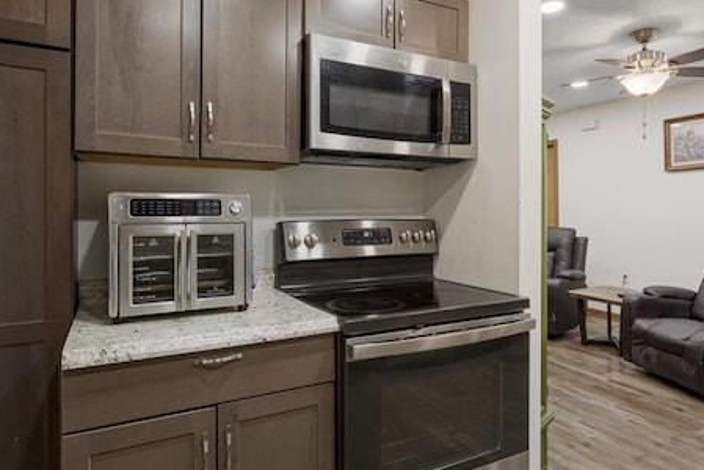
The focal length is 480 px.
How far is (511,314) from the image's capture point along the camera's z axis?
1.78 metres

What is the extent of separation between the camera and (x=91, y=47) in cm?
146

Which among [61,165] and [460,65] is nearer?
[61,165]

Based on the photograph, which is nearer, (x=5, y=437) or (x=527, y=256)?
(x=5, y=437)

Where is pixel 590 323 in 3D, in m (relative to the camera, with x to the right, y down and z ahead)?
(2.71, 1.00, 5.33)

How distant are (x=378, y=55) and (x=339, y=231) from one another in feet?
2.45

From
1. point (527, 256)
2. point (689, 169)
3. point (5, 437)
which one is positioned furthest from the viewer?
point (689, 169)

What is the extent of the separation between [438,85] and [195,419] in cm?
151

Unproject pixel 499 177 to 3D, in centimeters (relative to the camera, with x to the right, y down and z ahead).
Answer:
(61, -24, 194)

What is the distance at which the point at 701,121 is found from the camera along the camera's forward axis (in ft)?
14.9

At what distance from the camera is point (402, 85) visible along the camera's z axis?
6.26 ft

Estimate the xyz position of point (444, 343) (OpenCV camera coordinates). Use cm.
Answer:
(31, 36, 158)

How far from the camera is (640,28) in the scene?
3285mm

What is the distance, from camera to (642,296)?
12.4 feet

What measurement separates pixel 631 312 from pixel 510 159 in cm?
265

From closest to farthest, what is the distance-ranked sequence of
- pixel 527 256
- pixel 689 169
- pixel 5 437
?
1. pixel 5 437
2. pixel 527 256
3. pixel 689 169

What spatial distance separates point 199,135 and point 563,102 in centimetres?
506

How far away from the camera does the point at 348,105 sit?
71.7 inches

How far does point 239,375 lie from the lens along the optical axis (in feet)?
4.46

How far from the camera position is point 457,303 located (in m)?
1.73

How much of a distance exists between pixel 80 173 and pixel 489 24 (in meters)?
1.71

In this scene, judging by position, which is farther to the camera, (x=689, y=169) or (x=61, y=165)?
(x=689, y=169)

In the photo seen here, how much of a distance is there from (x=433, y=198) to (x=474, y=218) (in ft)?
1.11
